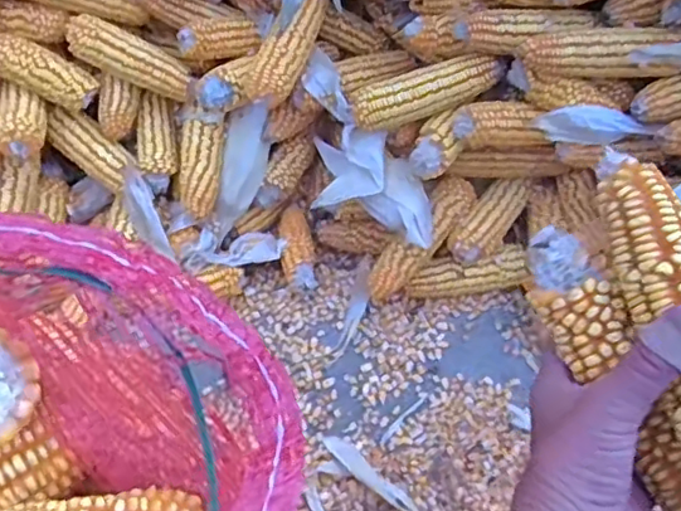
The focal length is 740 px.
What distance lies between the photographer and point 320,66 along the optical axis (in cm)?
80.4

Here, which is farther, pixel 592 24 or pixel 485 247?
pixel 485 247

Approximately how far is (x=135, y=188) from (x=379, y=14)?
33.9cm

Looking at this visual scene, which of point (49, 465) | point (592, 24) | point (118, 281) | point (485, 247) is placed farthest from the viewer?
point (485, 247)

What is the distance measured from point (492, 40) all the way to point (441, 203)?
0.640ft

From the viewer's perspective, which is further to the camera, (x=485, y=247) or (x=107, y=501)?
(x=485, y=247)

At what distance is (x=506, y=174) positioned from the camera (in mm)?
835

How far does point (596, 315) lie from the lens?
1.206 feet

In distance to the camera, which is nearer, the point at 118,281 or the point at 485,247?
the point at 118,281

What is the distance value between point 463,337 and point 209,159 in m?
0.359

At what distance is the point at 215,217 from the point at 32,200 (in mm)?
208

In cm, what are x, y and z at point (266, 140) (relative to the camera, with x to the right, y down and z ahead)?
(-8.6, -13.4, 84.5)

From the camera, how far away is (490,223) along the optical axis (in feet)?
2.711

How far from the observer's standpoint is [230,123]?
0.836 meters

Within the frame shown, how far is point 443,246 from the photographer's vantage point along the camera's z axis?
32.95 inches

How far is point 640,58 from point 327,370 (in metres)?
0.470

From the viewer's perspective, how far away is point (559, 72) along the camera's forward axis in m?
0.718

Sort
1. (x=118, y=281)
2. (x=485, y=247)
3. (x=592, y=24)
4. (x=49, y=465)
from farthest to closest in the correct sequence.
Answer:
(x=485, y=247) > (x=592, y=24) > (x=49, y=465) > (x=118, y=281)

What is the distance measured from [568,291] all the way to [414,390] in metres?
0.484

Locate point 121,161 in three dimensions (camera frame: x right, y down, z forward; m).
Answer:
(-0.247, -0.107, 0.824)

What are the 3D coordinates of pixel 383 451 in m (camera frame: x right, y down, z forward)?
(0.046, 0.210, 0.812)

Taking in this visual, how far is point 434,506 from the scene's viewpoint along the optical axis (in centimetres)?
78.0

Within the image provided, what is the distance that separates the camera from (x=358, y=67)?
0.824 metres
